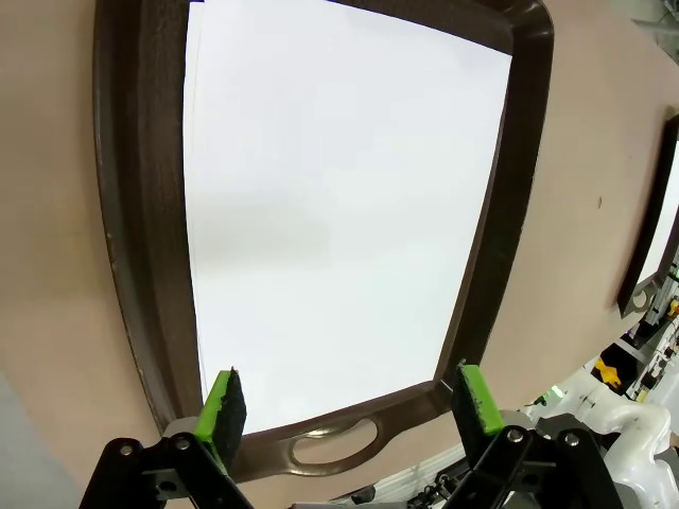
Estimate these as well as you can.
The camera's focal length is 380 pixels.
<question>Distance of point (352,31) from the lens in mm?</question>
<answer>186</answer>
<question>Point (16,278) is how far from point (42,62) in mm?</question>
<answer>118</answer>
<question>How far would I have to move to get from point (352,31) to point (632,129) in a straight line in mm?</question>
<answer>431</answer>
